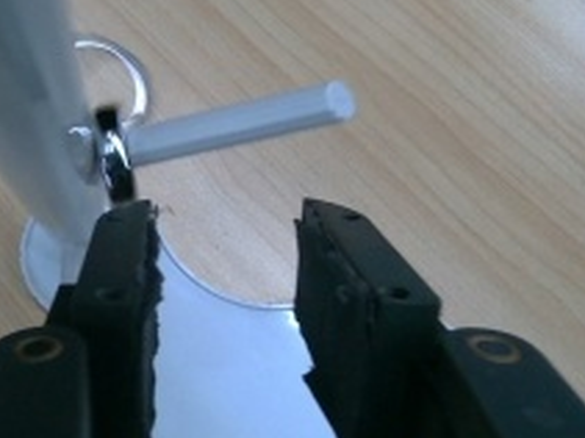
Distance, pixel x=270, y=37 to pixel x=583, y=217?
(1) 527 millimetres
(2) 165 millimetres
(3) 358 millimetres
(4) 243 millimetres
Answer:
2
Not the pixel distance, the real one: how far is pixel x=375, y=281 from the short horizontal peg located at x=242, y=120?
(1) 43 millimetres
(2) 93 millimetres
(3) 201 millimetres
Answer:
1
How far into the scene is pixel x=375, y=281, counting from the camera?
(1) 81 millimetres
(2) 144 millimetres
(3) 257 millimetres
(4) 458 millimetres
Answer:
1
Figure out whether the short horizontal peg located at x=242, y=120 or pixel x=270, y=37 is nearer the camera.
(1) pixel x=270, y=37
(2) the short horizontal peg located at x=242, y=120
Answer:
2
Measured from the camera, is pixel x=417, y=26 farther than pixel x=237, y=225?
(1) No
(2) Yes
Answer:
2
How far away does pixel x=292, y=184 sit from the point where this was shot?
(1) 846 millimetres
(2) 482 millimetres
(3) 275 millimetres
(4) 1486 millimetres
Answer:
3
